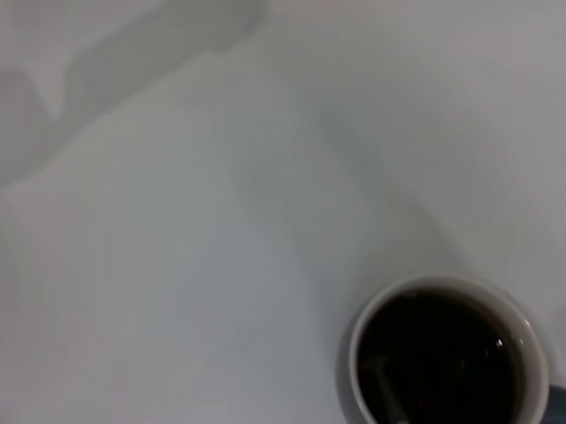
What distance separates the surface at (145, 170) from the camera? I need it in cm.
36.5 centimeters, roughly.
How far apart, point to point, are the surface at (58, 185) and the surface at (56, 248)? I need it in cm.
My estimate is 4.5 centimeters.
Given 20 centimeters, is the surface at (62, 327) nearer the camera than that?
no
